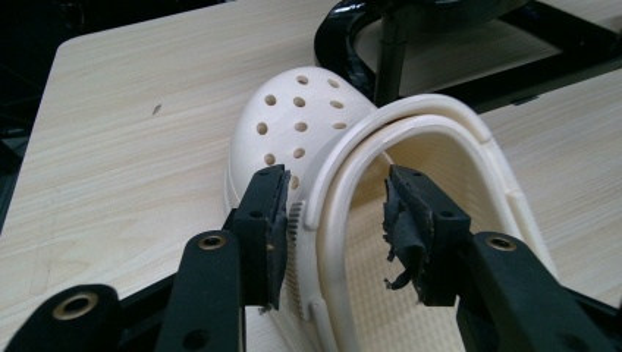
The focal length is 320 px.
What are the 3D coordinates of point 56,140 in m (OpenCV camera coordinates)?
(-0.225, -0.032, 0.279)

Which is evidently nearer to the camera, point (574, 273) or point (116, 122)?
point (574, 273)

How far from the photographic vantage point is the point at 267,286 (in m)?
0.076

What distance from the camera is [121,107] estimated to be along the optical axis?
30.3 cm

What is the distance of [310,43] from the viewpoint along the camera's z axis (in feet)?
1.172

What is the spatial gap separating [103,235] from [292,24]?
31.2cm

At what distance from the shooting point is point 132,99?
31.1cm

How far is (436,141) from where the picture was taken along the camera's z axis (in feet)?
0.400

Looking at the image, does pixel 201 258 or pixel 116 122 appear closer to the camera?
pixel 201 258

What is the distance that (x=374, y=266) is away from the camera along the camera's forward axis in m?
0.184

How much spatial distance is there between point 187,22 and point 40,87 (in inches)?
45.77

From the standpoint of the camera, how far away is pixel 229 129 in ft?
0.887

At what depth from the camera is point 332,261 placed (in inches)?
3.92

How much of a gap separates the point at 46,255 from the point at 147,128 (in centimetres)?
12.4

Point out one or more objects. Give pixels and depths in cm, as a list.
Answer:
- clog (301, 125): 17.1 cm

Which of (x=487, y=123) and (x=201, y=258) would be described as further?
(x=487, y=123)

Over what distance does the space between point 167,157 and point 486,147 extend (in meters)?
0.226

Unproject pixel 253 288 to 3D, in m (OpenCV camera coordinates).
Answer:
(-0.014, 0.027, 0.076)
